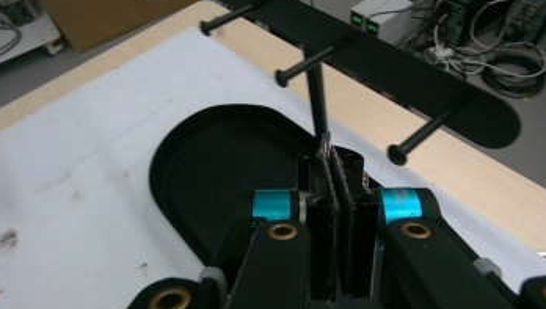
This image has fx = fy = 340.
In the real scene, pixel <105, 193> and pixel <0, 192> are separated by 126 mm, point to point.
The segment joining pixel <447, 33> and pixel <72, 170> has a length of 1478 mm.
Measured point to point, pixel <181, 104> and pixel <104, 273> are 211 mm apart.
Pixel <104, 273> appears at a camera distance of 312 mm.
